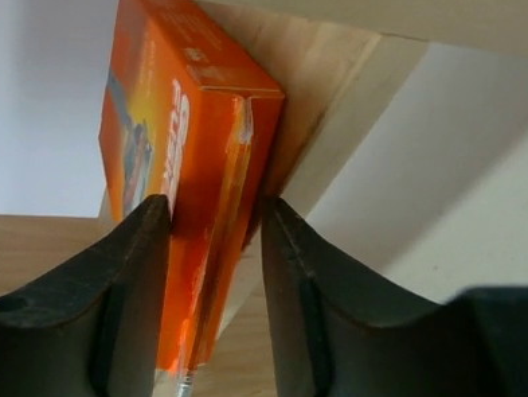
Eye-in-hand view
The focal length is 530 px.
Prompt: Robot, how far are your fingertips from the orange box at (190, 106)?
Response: 0.028 metres

